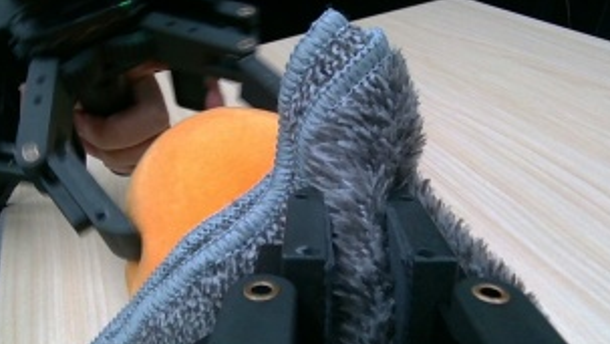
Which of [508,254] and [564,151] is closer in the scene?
[508,254]

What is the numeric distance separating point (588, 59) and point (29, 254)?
52.4 centimetres

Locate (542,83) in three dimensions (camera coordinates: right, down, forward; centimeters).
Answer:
(22.4, -8.3, 41.3)

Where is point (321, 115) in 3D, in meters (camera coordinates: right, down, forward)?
(0.003, -0.012, 0.093)

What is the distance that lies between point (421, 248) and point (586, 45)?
0.512 metres

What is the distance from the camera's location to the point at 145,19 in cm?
19.3

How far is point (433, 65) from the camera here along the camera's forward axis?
1.520ft

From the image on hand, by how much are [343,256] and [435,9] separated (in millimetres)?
598

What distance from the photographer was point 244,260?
3.55 inches

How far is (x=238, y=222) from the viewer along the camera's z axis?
97 millimetres

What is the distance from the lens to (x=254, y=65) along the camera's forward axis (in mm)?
185

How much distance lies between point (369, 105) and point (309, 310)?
0.143 feet

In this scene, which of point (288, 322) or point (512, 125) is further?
point (512, 125)

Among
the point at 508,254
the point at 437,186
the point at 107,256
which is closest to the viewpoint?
the point at 508,254

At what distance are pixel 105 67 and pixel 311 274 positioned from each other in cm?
16.3

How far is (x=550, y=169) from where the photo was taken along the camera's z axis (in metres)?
0.308

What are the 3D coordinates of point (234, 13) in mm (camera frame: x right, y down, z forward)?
(-31, -70, 196)

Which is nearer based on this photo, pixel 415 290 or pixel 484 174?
pixel 415 290

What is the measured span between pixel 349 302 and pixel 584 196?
0.266 meters

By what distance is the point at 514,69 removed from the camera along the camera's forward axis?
441 millimetres

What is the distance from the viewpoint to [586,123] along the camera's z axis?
350 millimetres

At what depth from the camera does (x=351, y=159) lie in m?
0.092

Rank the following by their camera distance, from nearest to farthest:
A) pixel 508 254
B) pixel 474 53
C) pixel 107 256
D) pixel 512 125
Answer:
pixel 508 254 → pixel 107 256 → pixel 512 125 → pixel 474 53
